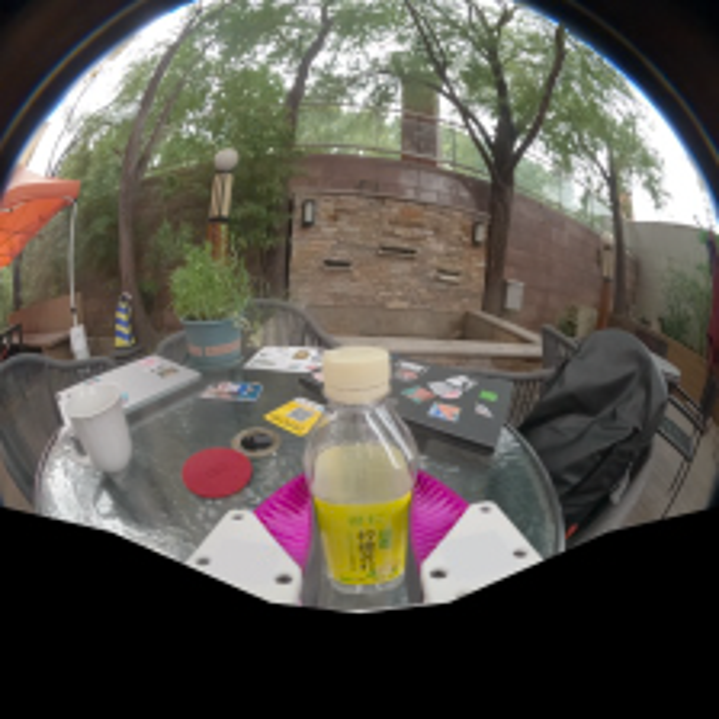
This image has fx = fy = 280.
Question: Farther one, point (x=316, y=155) or point (x=280, y=409)?
Answer: point (x=316, y=155)

Question: Along the viewing direction, how far away is point (x=316, y=261), in cm?
Answer: 314 centimetres

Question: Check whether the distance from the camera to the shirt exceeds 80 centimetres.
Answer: I can't tell, because I don't see any shirt.

Question: Where in the image do you see a backpack, and how far from the camera (in cm)?
Answer: (x=595, y=402), 39 centimetres

